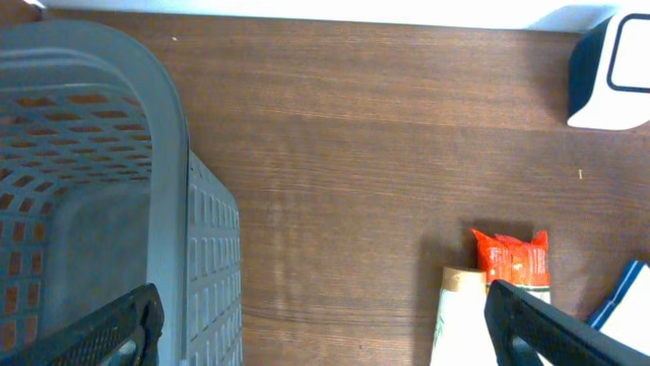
Tell me the distance between the camera and the point at <421, 93>. approx. 18.1in
Looking at this photo, what's the depth of the point at <124, 47>? approx. 6.9in
So how far away from us is the point at <423, 173> in this picture? approx. 17.3in
Distance of the point at <107, 228> from the lens? approx. 16.8in
Does the point at <369, 270> or the point at <167, 235> sit farther from the camera? the point at <369, 270>
How far does the point at <53, 230> lie from the point of view of this shot? approx. 16.4in
What distance separates the point at <423, 173> from the point at <53, 230>? approx. 19.0in
